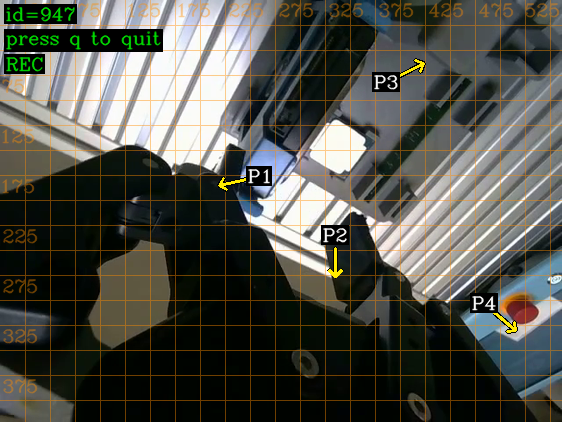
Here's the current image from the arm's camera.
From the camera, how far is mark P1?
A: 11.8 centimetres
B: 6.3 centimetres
A: 11.8 centimetres
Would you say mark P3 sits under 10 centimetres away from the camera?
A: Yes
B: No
B: No
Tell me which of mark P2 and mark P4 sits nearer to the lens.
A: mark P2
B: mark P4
A: mark P2
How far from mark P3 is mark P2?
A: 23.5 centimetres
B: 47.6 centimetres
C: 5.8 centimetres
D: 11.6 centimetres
A: 23.5 centimetres
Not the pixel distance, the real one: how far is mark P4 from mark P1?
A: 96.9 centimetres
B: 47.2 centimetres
B: 47.2 centimetres
